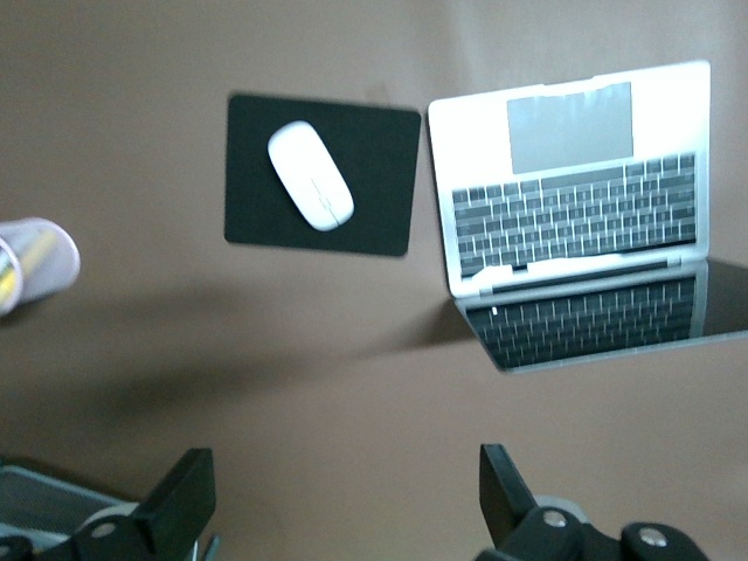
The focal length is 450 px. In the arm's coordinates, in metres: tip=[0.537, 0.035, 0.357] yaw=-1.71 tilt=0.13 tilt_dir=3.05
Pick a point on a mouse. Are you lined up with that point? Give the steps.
Mouse: at (312, 174)
Where the gripper would land: (366, 272)
Error right in the picture ≈ -0.054 m
Error up in the picture ≈ 0.110 m
Picture right, in the arm's axes = (cos(yaw), sin(yaw)) = (cos(-1.71), sin(-1.71)) = (-0.139, -0.990)
Picture up, in the arm's axes = (-sin(yaw), cos(yaw)) = (0.990, -0.139)
Move = error right × picture right + error up × picture up = -0.054 × (-0.139, -0.990) + 0.110 × (0.990, -0.139) = (0.116, 0.038) m
Goal = tip + move = (0.537, 0.035) + (0.116, 0.038) = (0.653, 0.073) m
Length of the move = √(0.116² + 0.038²) = 0.122 m
Lined up (within 0.02 m)? 0.122 ≥ 0.02, so no
